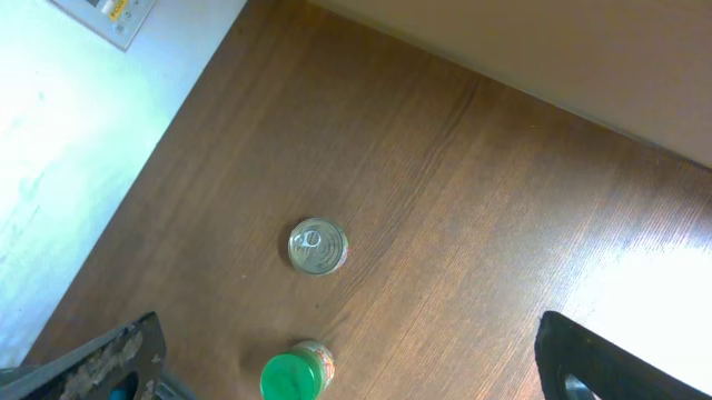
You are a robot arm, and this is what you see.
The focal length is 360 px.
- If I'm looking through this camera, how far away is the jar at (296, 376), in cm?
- About 39.9 centimetres
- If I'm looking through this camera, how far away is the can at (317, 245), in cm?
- About 47.5 centimetres
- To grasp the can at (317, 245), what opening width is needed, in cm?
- About 7.9 centimetres
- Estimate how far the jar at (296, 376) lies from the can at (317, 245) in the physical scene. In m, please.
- About 0.157 metres
